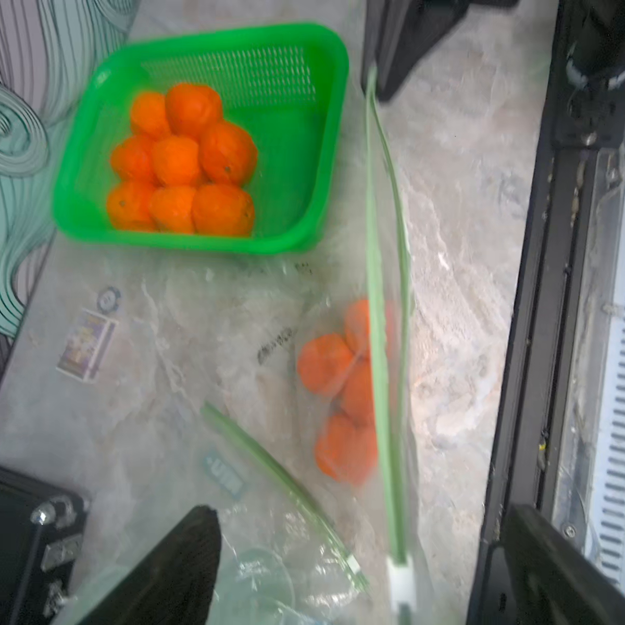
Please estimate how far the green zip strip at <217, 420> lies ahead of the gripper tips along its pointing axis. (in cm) 27.9
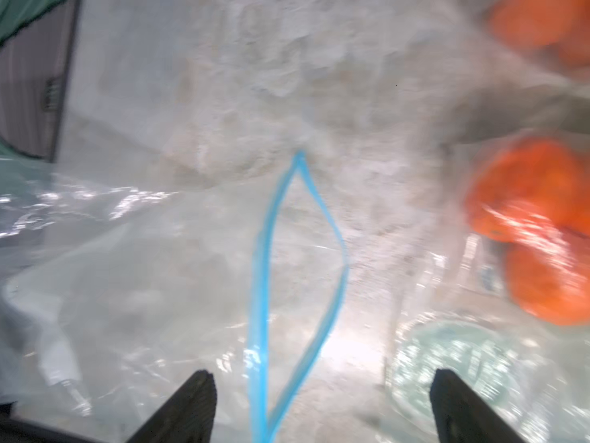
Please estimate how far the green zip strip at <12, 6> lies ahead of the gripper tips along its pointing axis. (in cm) 23.9
